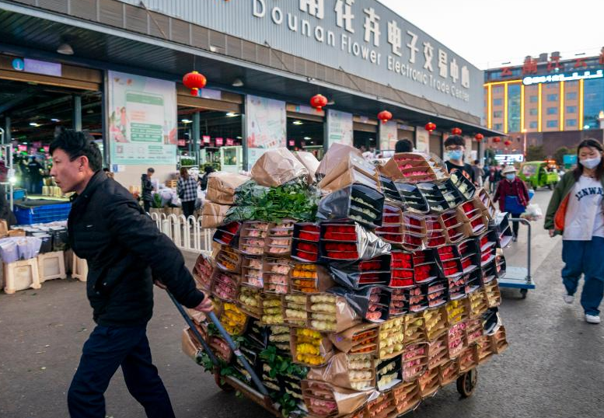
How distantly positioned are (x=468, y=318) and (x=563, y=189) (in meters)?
3.10

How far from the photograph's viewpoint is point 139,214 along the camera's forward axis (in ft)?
8.29

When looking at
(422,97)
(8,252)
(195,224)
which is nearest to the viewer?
(8,252)

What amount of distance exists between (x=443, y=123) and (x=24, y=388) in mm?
28574

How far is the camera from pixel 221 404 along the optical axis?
133 inches

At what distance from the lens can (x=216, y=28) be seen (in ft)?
46.0

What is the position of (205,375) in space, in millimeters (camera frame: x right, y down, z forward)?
(-822, 1423, 3866)

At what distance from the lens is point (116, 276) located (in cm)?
244

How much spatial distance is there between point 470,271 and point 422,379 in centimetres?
82

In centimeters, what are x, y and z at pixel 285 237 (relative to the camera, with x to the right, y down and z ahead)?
(-10, 17, 271)

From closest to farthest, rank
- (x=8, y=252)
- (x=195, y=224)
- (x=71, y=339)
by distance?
1. (x=71, y=339)
2. (x=8, y=252)
3. (x=195, y=224)

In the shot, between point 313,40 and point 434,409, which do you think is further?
point 313,40

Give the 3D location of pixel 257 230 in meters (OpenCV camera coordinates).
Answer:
(-0.28, 0.14, 2.89)

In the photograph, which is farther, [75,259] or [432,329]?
[75,259]

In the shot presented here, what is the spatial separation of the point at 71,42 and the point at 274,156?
388 inches

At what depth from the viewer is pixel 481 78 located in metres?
36.7

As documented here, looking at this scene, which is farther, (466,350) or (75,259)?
(75,259)

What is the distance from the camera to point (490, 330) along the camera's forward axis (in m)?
3.61

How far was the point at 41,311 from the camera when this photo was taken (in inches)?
225

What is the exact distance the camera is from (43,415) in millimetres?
3231

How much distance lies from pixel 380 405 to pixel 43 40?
36.7 feet

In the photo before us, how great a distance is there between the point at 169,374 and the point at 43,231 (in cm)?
480

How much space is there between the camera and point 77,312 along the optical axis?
224 inches
